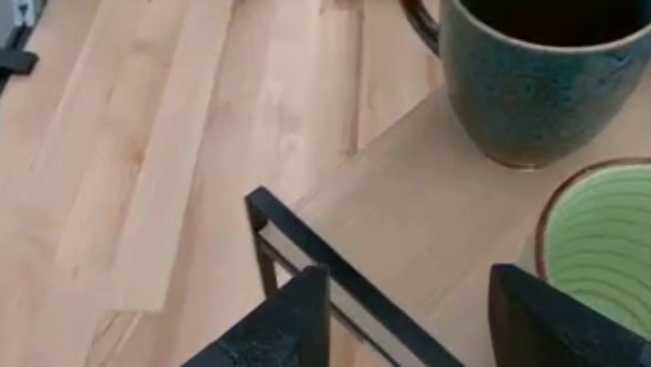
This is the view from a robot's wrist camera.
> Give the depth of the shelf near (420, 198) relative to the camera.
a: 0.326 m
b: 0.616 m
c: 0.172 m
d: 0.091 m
a
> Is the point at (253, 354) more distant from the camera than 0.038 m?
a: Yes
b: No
a
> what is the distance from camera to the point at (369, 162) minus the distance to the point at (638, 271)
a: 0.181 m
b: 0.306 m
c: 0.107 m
c
